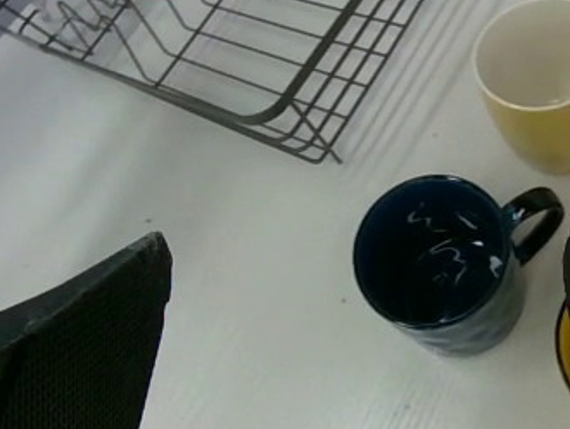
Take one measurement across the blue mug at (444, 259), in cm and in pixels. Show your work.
Real size ≈ 8.9 cm
Opposite edges: (410, 337), (477, 185)
Size in pixels = √((477 - 410)² + (337 - 185)²) = 166 px
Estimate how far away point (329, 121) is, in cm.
53.5
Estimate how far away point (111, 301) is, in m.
0.12
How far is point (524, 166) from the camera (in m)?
0.46
